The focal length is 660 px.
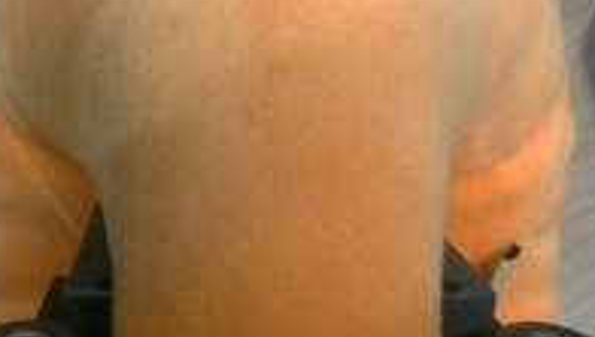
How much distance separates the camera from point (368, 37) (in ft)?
0.259

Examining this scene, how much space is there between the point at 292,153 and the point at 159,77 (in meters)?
0.018

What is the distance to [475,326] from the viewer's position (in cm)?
8.5

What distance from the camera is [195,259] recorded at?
73mm

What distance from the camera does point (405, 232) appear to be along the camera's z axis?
3.02 inches

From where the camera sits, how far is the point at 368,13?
0.080 m

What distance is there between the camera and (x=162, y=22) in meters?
0.077

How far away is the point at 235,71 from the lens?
0.247ft

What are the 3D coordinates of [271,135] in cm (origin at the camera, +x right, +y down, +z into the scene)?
(-0.3, -0.4, 7.4)

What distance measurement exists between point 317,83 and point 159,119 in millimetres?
18

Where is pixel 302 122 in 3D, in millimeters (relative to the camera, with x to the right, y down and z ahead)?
(0, -5, 75)

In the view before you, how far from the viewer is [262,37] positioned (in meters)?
0.076

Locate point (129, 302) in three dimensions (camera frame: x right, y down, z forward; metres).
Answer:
(-0.020, 0.016, 0.076)

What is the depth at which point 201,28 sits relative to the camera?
0.076 m
